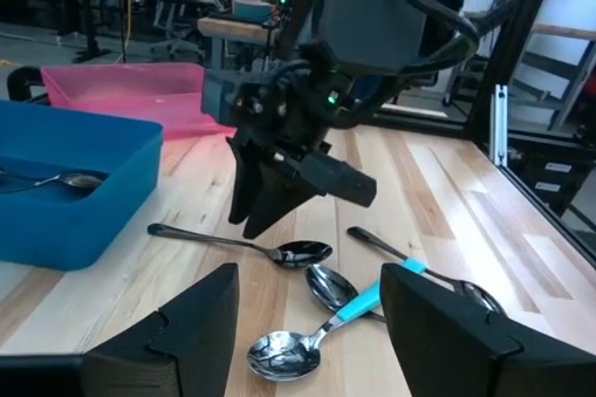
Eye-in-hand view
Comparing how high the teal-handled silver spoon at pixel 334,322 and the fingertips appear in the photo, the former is lower.
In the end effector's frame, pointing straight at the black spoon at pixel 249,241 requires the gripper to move down.
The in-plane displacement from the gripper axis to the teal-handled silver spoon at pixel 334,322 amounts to 32 mm to the right and 110 mm down.
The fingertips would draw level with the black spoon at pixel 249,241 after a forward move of 232 mm.
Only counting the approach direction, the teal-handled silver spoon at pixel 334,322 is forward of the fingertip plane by 133 mm.
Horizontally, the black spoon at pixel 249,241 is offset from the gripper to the left.
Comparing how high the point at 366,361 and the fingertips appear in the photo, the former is lower.
